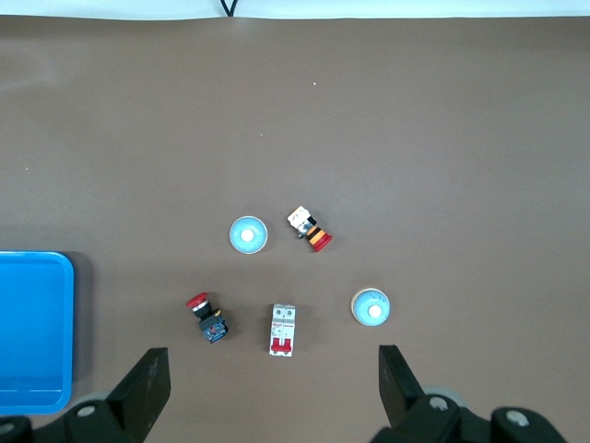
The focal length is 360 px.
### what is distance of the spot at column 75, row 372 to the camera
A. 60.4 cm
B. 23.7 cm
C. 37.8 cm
A. 60.4 cm

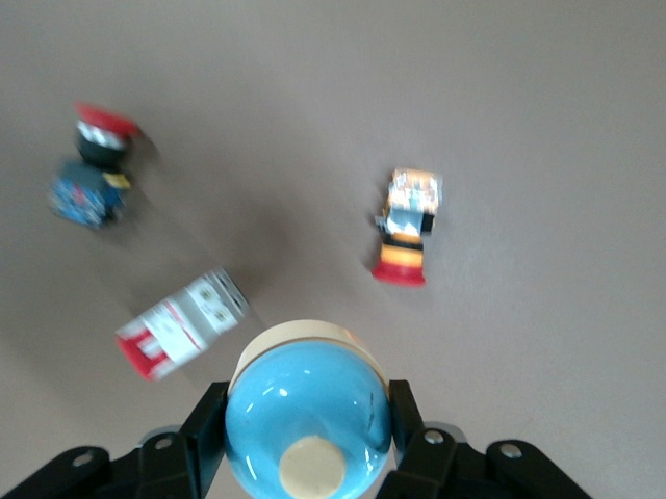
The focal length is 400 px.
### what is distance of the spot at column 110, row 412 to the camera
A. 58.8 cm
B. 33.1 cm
B. 33.1 cm

